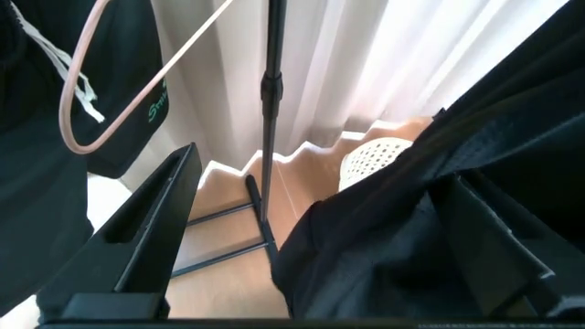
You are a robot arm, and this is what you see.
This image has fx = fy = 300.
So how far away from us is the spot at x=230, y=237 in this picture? 118.3 cm.
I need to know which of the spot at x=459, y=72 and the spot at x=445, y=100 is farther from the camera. The spot at x=445, y=100.
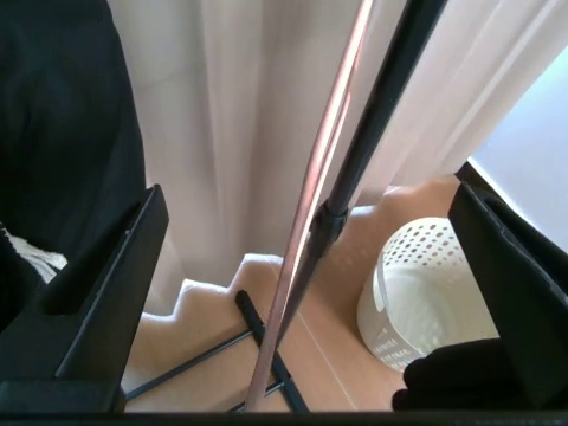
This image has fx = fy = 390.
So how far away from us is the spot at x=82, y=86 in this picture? 26.9 cm.
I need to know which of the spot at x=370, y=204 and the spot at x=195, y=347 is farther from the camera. The spot at x=370, y=204.
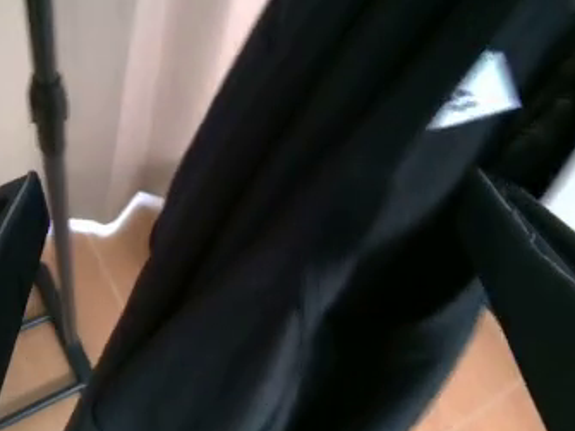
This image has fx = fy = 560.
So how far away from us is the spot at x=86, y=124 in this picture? 99.0 cm.
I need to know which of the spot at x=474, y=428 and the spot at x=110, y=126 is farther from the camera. The spot at x=474, y=428.
